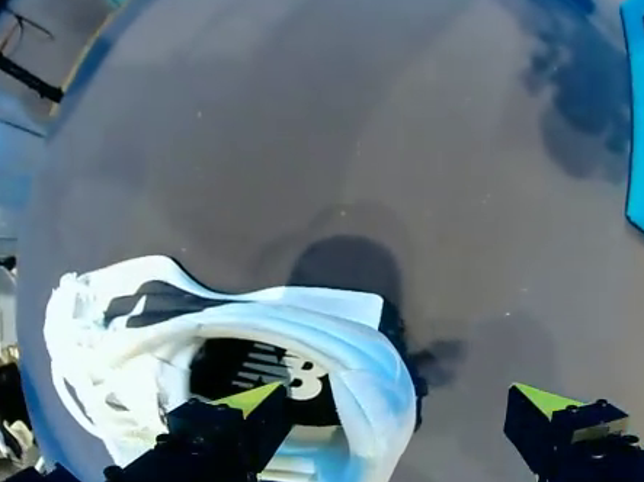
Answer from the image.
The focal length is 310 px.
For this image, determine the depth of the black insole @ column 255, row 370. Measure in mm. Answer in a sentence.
The depth of the black insole @ column 255, row 370 is 157 millimeters.

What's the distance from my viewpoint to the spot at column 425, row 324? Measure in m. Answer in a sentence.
Measured from the camera, the spot at column 425, row 324 is 0.184 meters away.

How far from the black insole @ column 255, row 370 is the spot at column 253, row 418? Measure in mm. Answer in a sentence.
distance from the spot at column 253, row 418 to the black insole @ column 255, row 370 is roughly 81 millimeters

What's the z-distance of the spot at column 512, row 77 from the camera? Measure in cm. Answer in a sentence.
The spot at column 512, row 77 appears at a camera distance of 18.8 centimeters.

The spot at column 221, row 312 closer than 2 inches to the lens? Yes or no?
no

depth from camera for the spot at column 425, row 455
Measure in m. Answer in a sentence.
The spot at column 425, row 455 sits 0.176 meters from the camera.

